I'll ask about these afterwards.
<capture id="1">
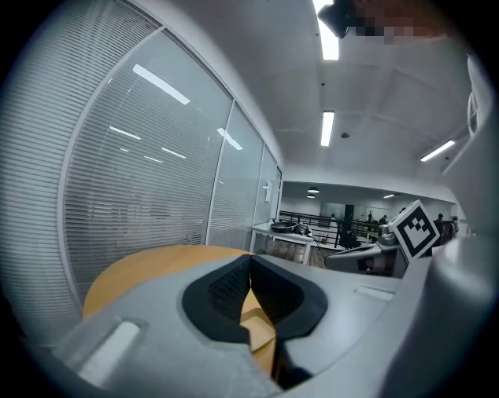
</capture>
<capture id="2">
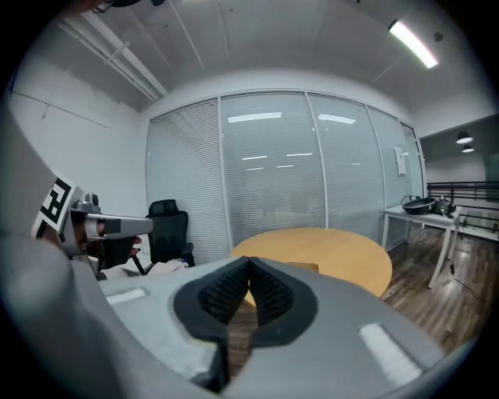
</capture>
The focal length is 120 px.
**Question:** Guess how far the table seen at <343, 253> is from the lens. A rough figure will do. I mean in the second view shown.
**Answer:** Around 2 ft

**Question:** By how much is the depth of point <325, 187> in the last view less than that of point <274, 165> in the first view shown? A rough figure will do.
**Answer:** 6 ft

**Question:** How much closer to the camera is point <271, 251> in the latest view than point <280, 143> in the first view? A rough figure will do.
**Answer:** 9 ft

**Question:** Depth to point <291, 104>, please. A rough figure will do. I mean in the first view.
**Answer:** Around 8 ft

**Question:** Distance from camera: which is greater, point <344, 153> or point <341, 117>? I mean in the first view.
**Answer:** Point <344, 153>

